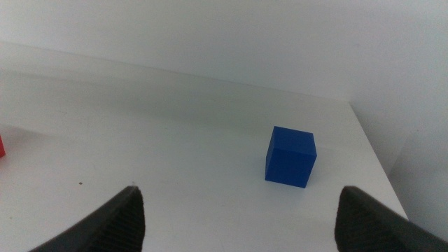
L/R of the blue cube at (291, 156) w.r.t. gripper: Right.
the blue cube at (291, 156) along-axis offset from the gripper tips: 8.9 inches.
